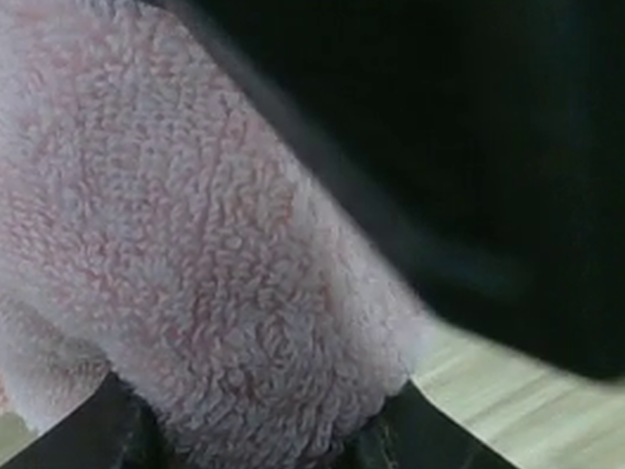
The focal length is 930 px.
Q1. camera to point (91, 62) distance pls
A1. Approximately 10 centimeters.

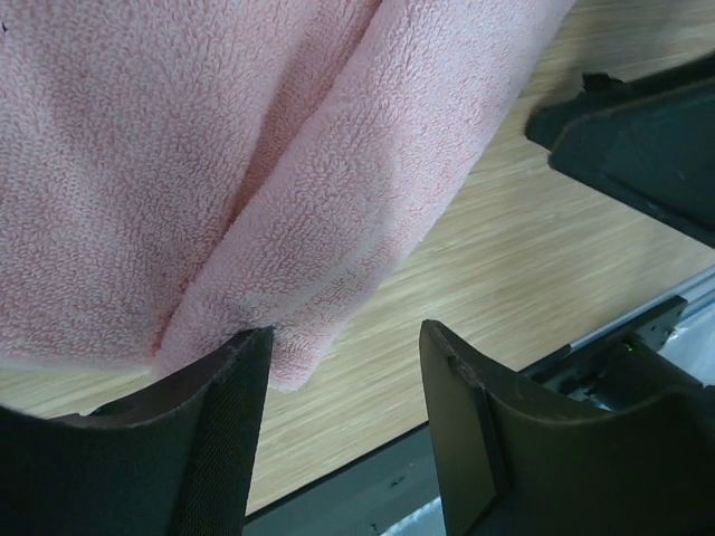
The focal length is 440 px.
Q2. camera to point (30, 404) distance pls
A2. Approximately 14 centimeters.

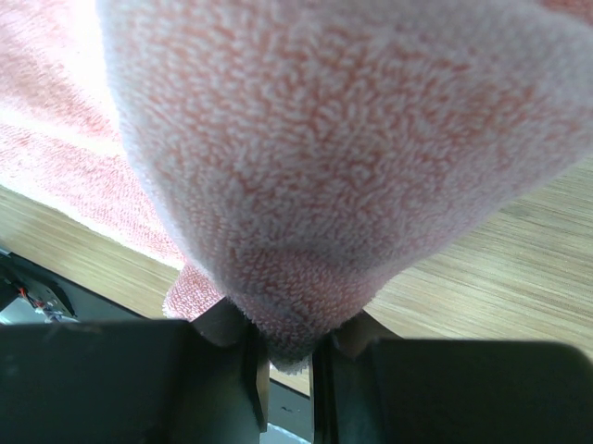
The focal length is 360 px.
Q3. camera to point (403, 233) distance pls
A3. Approximately 7 centimeters.

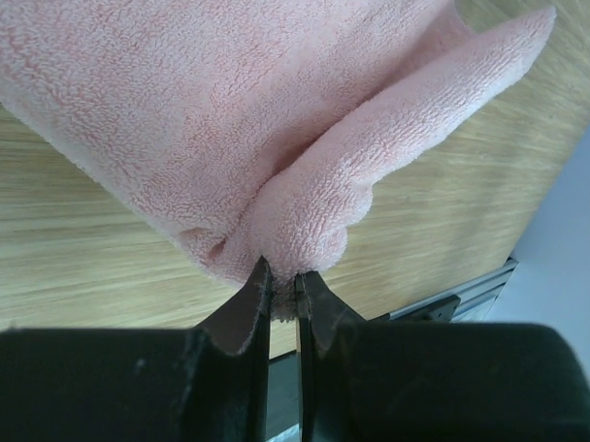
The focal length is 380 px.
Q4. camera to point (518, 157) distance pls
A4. Approximately 40 centimeters.

